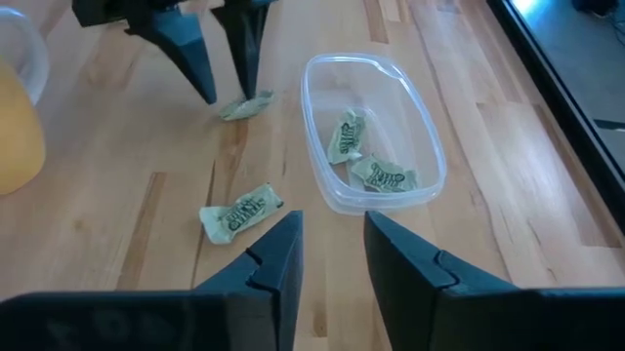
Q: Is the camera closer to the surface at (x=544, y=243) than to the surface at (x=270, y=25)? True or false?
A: true
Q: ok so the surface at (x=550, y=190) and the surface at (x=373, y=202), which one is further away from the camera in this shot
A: the surface at (x=550, y=190)
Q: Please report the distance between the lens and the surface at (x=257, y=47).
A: 245 millimeters
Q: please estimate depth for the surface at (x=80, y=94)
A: 267 millimeters
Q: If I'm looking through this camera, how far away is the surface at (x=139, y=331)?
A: 35 millimeters
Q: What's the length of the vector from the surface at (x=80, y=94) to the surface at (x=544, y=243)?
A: 409 millimeters
